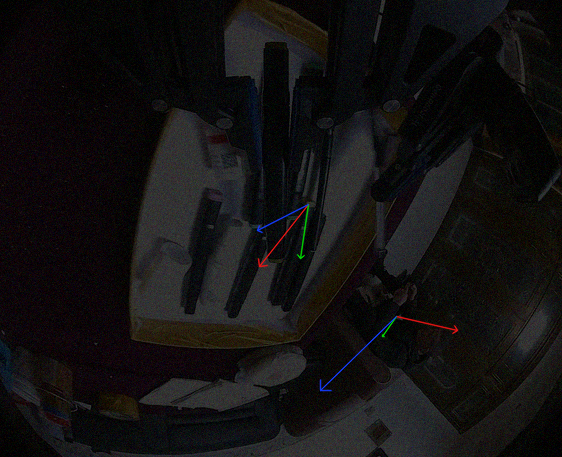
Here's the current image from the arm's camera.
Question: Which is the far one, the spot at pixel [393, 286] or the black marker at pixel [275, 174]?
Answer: the spot at pixel [393, 286]

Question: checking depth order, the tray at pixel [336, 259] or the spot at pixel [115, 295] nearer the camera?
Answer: the spot at pixel [115, 295]

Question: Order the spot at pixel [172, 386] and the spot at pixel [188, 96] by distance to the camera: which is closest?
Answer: the spot at pixel [188, 96]

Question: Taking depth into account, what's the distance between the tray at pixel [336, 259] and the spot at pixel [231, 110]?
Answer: 23 cm

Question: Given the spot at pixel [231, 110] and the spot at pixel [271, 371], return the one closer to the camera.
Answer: the spot at pixel [231, 110]

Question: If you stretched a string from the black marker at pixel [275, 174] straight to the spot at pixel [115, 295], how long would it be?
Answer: 21 cm

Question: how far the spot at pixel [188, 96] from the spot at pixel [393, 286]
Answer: 188 cm

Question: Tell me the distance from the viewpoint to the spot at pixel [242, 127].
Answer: 8 cm

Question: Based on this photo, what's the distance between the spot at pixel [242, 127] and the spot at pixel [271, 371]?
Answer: 37 cm

